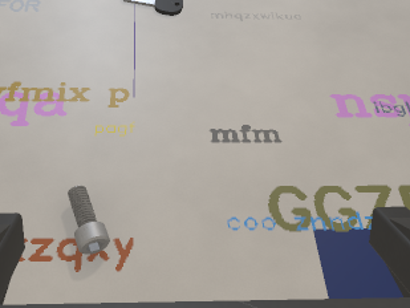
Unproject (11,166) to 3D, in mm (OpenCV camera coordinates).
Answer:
(-105, 7, 279)

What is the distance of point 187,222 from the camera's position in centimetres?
27.0

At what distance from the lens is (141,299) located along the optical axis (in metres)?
0.243

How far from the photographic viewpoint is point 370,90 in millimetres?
341

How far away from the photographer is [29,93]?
311 mm

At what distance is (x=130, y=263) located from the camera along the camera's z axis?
253 millimetres

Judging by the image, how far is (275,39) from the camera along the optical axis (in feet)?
1.190

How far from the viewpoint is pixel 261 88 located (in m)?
0.333

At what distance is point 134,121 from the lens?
30.6 centimetres

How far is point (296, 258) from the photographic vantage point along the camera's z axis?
0.867 feet
